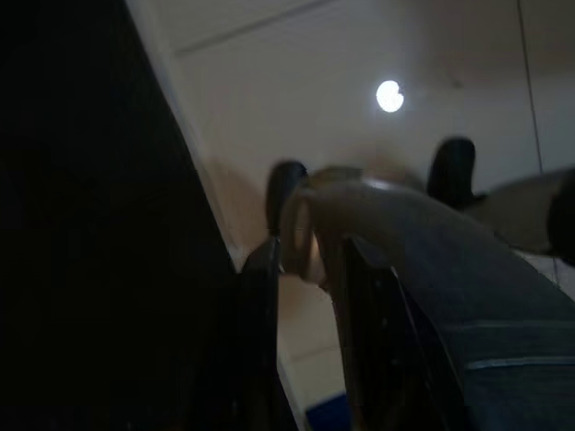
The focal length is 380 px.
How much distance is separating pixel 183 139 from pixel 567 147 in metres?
0.656

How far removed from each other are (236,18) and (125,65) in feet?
0.593

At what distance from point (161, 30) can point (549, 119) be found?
65.0 centimetres

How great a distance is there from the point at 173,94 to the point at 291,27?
0.208 meters

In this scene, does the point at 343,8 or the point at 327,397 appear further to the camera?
the point at 327,397

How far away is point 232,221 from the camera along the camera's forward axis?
635 millimetres

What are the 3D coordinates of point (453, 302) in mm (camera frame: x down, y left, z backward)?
(28, -54, -121)

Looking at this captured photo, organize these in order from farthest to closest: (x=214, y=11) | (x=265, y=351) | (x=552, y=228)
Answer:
(x=214, y=11) > (x=552, y=228) > (x=265, y=351)

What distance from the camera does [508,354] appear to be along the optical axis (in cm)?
10.4

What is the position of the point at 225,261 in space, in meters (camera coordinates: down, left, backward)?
(0.079, 0.106, -0.649)

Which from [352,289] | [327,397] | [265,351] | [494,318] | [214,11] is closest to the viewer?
[265,351]

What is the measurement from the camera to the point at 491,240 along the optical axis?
162 mm

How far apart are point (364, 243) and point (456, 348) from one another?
0.038 m

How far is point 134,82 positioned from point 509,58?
59.8 cm

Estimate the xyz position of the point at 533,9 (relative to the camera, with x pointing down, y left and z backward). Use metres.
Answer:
(-0.325, -0.389, -0.587)

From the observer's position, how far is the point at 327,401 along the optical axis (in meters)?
0.739

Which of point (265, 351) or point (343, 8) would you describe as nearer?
point (265, 351)

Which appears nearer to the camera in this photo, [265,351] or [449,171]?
[265,351]

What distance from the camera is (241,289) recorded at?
8.4cm

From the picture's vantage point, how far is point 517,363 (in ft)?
0.333

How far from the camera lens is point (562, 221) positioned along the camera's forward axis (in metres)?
0.311

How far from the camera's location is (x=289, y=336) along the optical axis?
70.8 cm

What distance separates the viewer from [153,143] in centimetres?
59.4
